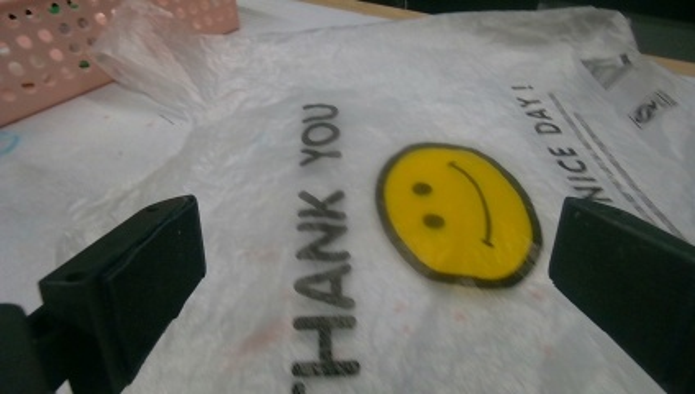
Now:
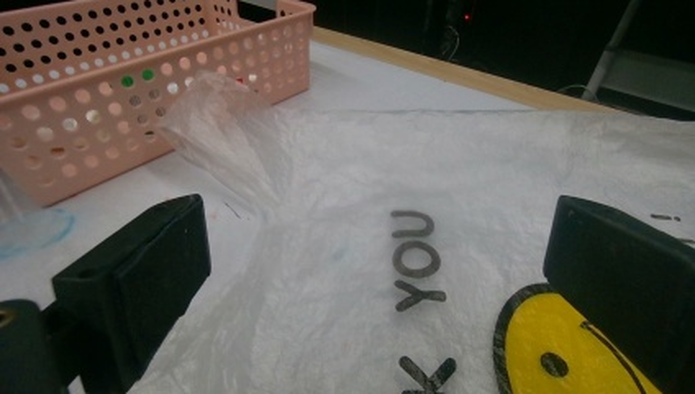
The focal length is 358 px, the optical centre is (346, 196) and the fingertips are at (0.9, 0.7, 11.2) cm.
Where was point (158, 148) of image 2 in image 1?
[95, 79]
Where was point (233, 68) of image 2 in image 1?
[160, 3]
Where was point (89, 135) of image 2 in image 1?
[23, 60]
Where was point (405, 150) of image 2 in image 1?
[317, 60]
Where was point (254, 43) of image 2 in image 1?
out of view
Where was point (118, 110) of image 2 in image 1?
[49, 37]
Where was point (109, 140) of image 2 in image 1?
[43, 66]
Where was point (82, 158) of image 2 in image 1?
[20, 83]
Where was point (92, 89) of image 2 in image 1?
[19, 14]
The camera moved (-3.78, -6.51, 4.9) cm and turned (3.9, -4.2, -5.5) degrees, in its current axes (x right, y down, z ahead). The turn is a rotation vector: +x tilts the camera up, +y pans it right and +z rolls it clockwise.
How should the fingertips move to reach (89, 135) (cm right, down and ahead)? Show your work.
Same point in image 1: (23, 60)
Lens distortion: small
With the camera's turn undone = (23, 60) rotated by (-3.9, 4.2, 5.5) degrees = (87, 68)
Parallax in y = 68 - 135 = -67 px
Pixels from centre = 68 - 196 = -128 px
Depth = (focal length · move down - pixels from centre · move ahead) / parallax = (358 · (-6.51) - (-128) · 4.9) / (-67) = (-2330.58 - (-627.2)) / (-67) = -1703.38 / (-67) = 25.4 cm
Right of the camera ≈ -18.5 cm
Down from the camera ≈ -4.4 cm
From the fingertips = (right, down, depth) - fingertips = (-18.5, -4.4, 25.4) - (0.9, 0.7, 11.2) = (-19.4, -5.1, 14.2) cm
Would closing now pinch that exact spot? no
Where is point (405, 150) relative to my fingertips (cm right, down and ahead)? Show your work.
Same point in image 1: (317, 60)
Lens distortion: small
With the camera's turn undone = (317, 60) rotated by (-3.9, 4.2, 5.5) degrees = (355, 87)
Parallax in y = 87 - 150 = -63 px
Pixels from centre = 87 - 196 = -109 px
Depth = (focal length · move down - pixels from centre · move ahead) / parallax = (358 · (-6.51) - (-109) · 4.9) / (-63) = (-2330.58 - (-534.1)) / (-63) = -1796.48 / (-63) = 28.5 cm
Right of the camera = (x - centre x) · depth / focal length = (405 - 346) · 28.5 / 358 = 4.7 cm
Down from the camera = (y - centre y) · depth / focal length = (150 - 196) · 28.5 / 358 = -3.7 cm
From the fingertips = (right, down, depth) - fingertips = (4.7, -3.7, 28.5) - (0.9, 0.7, 11.2) = (3.8, -4.4, 17.3) cm
Would closing now pinch that exact spot? no
